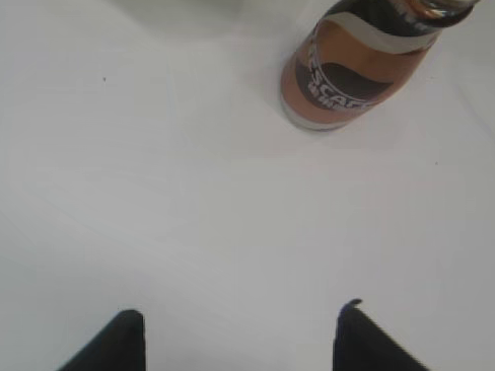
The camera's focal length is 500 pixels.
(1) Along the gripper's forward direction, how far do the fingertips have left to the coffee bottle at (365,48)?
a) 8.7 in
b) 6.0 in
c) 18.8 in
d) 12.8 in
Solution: b) 6.0 in
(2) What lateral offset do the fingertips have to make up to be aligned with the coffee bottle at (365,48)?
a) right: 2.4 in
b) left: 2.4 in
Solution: a) right: 2.4 in
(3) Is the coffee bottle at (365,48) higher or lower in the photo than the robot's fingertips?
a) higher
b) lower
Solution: a) higher
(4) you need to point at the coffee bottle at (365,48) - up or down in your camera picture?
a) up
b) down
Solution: a) up
